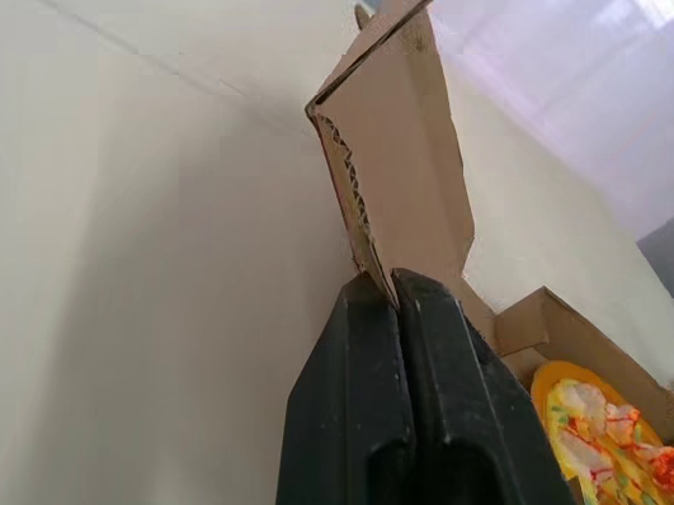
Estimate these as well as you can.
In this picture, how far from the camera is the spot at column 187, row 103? About 0.234 metres
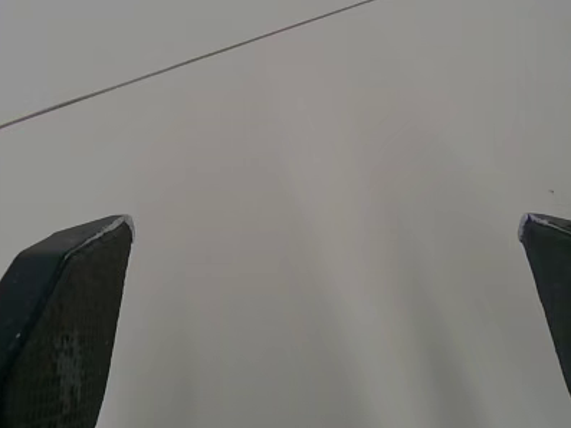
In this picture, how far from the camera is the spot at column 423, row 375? About 0.164 metres
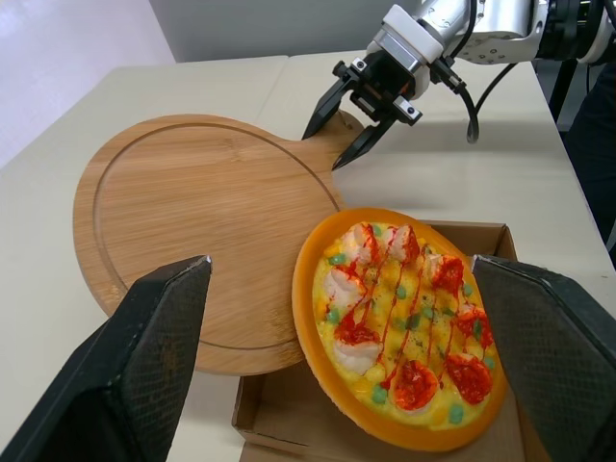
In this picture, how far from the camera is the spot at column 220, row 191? About 0.270 metres
